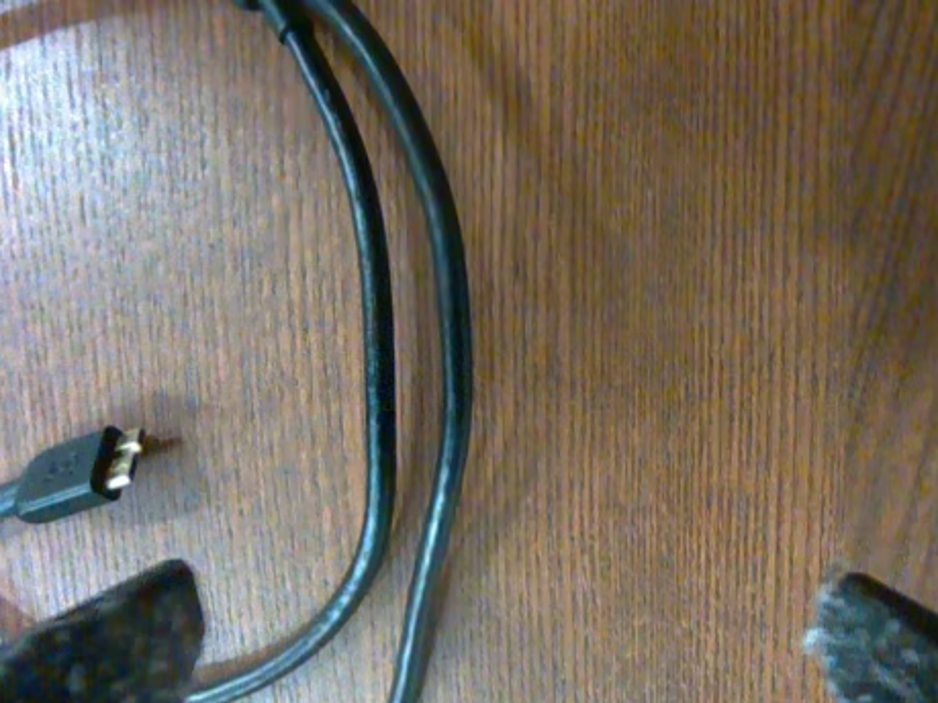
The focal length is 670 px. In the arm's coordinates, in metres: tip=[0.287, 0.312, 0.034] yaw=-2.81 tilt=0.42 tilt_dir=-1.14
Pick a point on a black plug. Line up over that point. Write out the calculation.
Black plug: pixel (80, 473)
Where the gripper would land: (534, 521)
Offset right in the image ≈ -0.092 m
Offset up in the image ≈ 0.010 m
Image right, in the arm's axes = (cos(yaw), sin(yaw)) = (cos(-2.81), sin(-2.81)) = (-0.946, -0.326)
Image up, in the arm's axes = (-sin(yaw), cos(yaw)) = (0.326, -0.946)
Move = offset right * image right + offset up * image up = -0.092 * (-0.946, -0.326) + 0.010 * (0.326, -0.946) = (0.090, 0.021) m
Goal = tip + move = (0.287, 0.312) + (0.090, 0.021) = (0.377, 0.333) m
Length of the move = sqrt(0.090^2 + 0.021^2) = 0.092 m
Lined up already (within 0.02 m)? 0.092 >= 0.02, so no
